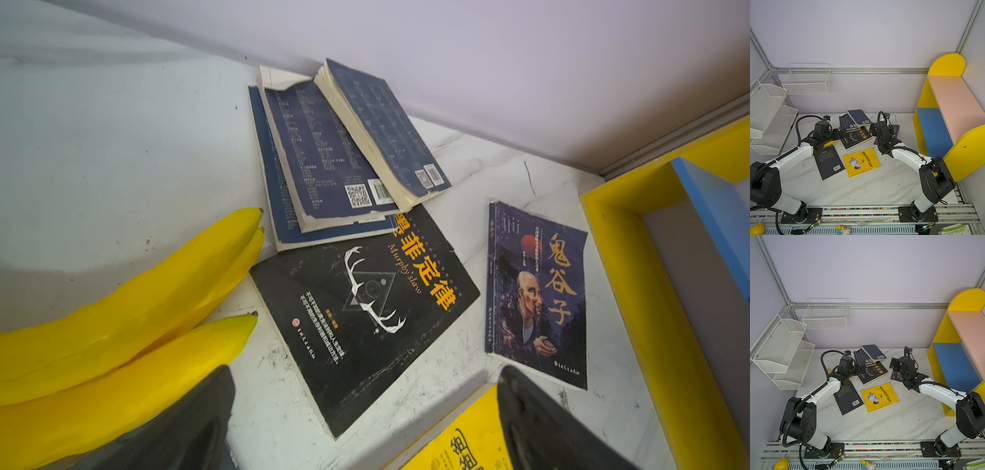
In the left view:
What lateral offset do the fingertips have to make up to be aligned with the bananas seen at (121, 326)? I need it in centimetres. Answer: Probably 13.2cm left.
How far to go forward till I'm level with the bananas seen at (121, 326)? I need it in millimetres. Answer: The bananas seen at (121, 326): 46mm.
